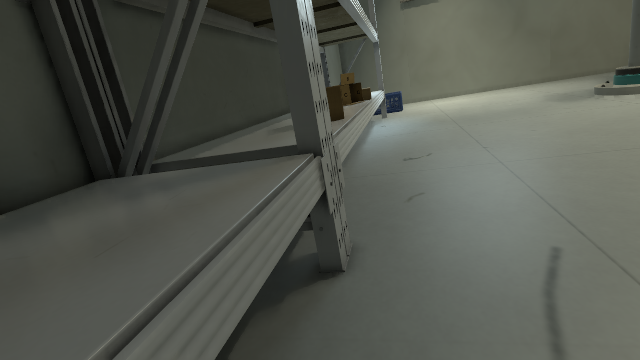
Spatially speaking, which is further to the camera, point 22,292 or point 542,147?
point 542,147

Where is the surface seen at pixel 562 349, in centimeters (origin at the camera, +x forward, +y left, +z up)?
(38.3, -27.7, -19.4)

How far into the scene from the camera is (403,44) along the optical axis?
3.575 m

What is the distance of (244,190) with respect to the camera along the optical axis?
1.314 ft

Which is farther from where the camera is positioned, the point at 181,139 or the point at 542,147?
the point at 542,147

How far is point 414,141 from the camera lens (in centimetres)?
166.2

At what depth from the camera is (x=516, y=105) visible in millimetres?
2228

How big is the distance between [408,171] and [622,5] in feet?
11.442

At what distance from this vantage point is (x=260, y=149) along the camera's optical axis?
706 mm

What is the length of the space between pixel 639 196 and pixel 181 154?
1042 mm

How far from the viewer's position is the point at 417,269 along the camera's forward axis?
587 mm

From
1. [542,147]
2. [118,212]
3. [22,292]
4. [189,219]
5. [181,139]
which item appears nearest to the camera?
[22,292]

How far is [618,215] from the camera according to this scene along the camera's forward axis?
646 millimetres

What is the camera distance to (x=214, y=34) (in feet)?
3.946

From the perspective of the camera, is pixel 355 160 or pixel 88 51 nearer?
pixel 88 51

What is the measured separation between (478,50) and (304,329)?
3.715 metres

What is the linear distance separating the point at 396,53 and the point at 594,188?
316.0 cm

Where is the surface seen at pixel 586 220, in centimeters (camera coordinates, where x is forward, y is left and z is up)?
(64.8, -51.6, -7.8)

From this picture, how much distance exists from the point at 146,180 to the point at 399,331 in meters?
0.473

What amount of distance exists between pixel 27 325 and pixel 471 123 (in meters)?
2.002

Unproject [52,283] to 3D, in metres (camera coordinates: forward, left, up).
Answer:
(0.241, 0.192, -0.074)

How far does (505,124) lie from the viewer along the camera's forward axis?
1681 mm

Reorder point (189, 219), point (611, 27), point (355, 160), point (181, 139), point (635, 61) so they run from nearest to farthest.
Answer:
1. point (189, 219)
2. point (181, 139)
3. point (355, 160)
4. point (635, 61)
5. point (611, 27)
